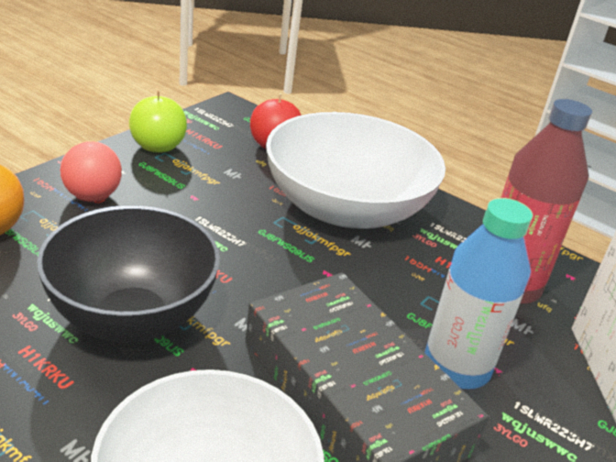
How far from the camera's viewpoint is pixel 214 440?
47.7 cm

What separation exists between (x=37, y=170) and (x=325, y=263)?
1.025 feet

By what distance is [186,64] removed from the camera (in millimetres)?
2548

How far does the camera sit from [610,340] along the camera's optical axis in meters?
0.559

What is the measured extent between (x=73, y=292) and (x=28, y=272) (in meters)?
0.061

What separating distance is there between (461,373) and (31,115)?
2.053 m

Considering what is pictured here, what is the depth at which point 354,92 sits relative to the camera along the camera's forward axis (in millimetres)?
2724

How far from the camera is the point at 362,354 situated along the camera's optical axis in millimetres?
509

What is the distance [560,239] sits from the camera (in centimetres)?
61.3

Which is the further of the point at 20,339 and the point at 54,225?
the point at 54,225

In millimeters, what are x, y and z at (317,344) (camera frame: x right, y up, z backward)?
(7, -80, -512)

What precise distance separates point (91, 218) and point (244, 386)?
201 millimetres

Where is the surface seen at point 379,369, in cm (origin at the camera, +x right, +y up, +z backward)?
(5.0, -9.6, -49.9)

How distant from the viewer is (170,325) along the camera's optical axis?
516mm

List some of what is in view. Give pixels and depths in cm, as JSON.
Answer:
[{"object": "bottle", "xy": [481, 295], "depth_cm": 50.1}, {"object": "bowl", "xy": [128, 271], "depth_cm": 60.0}, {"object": "ball", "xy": [91, 171], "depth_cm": 65.7}, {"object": "box", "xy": [361, 377], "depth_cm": 49.1}]

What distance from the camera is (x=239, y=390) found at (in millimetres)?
481
